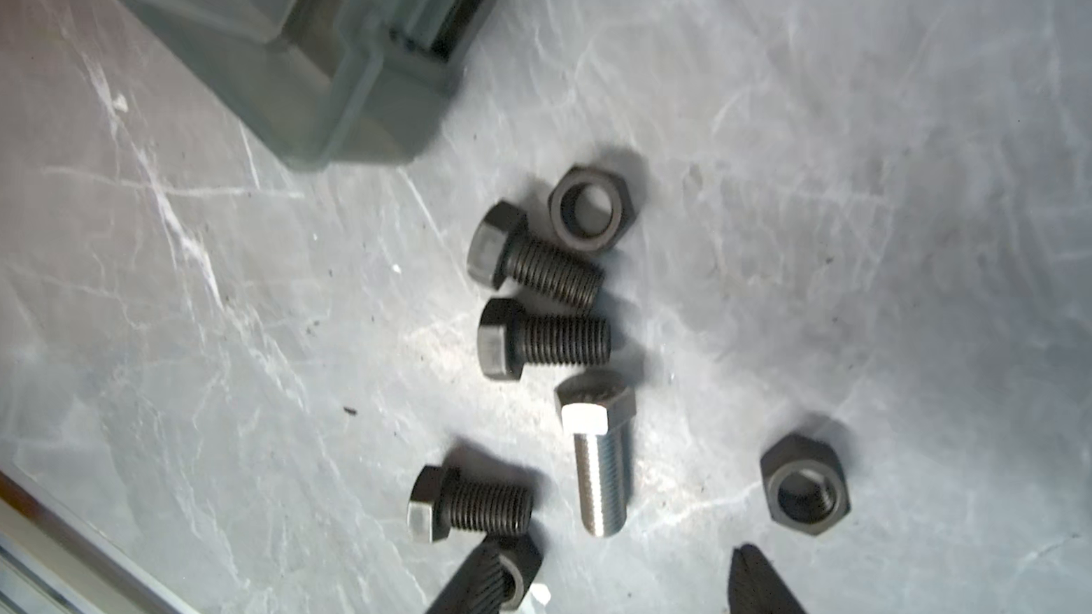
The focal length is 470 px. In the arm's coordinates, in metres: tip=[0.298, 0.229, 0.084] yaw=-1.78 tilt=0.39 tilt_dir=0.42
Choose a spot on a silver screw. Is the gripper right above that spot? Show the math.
Silver screw: pixel (594, 396)
Where the gripper would land: (657, 426)
Gap right in the image ≈ -0.017 m
Gap up in the image ≈ 0.016 m
Image right, in the arm's axes = (cos(yaw), sin(yaw)) = (cos(-1.78), sin(-1.78)) = (-0.208, -0.978)
Image up, in the arm's axes = (-sin(yaw), cos(yaw)) = (0.978, -0.208)
Move = gap right × image right + gap up × image up = -0.017 × (-0.208, -0.978) + 0.016 × (0.978, -0.208) = (0.019, 0.013) m
Target = tip + move = (0.298, 0.229) + (0.019, 0.013) = (0.317, 0.242) m
Length of the move = √(0.019² + 0.013²) = 0.023 m
Lined up (within 0.02 m)? 0.023 ≥ 0.02, so no
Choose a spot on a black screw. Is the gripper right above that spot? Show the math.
Black screw: pixel (515, 338)
Where the gripper would land: (657, 426)
Gap right in the image ≈ -0.042 m
Gap up in the image ≈ 0.031 m
Image right, in the arm's axes = (cos(yaw), sin(yaw)) = (cos(-1.78), sin(-1.78)) = (-0.208, -0.978)
Image up, in the arm's axes = (-sin(yaw), cos(yaw)) = (0.978, -0.208)
Move = gap right × image right + gap up × image up = -0.042 × (-0.208, -0.978) + 0.031 × (0.978, -0.208) = (0.039, 0.035) m
Target = tip + move = (0.298, 0.229) + (0.039, 0.035) = (0.337, 0.264) m
Length of the move = √(0.039² + 0.035²) = 0.052 m
Lined up (within 0.02 m)? 0.052 ≥ 0.02, so no
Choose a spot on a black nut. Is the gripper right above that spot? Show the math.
Black nut: pixel (799, 466)
Where the gripper would land: (657, 426)
Gap right in the image ≈ 0.043 m
Gap up in the image ≈ -0.002 m
Image right, in the arm's axes = (cos(yaw), sin(yaw)) = (cos(-1.78), sin(-1.78)) = (-0.208, -0.978)
Image up, in the arm's axes = (-sin(yaw), cos(yaw)) = (0.978, -0.208)
Move = gap right × image right + gap up × image up = 0.043 × (-0.208, -0.978) + (-0.002) × (0.978, -0.208) = (-0.011, -0.042) m
Target = tip + move = (0.298, 0.229) + (-0.011, -0.042) = (0.287, 0.187) m
Length of the move = √((-0.011)² + (-0.042)²) = 0.043 m
Lined up (within 0.02 m)? 0.043 ≥ 0.02, so no
